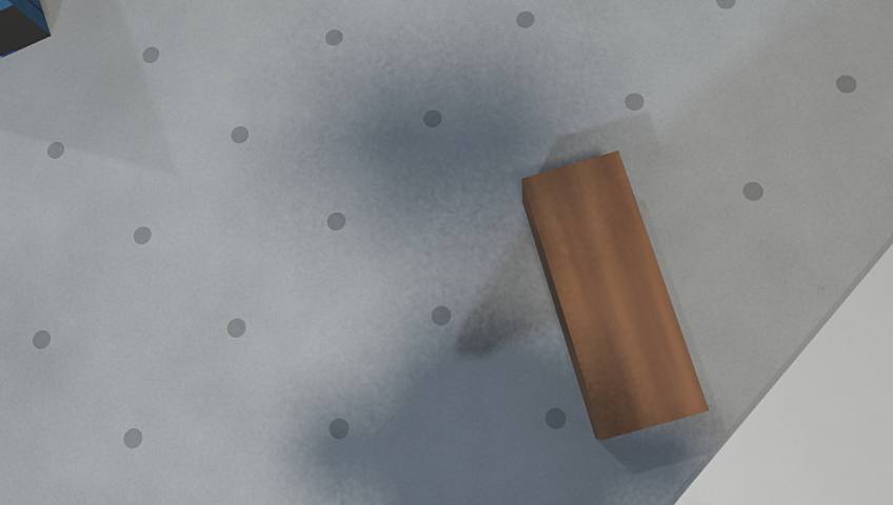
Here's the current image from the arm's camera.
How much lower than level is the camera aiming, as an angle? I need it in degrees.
Roughly 76°.
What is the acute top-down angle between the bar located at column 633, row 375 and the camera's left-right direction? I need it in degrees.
Roughly 75°.
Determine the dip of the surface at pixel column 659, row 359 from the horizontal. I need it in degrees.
Roughly 0°.
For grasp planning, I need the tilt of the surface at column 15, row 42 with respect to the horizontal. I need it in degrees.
Roughly 90°.
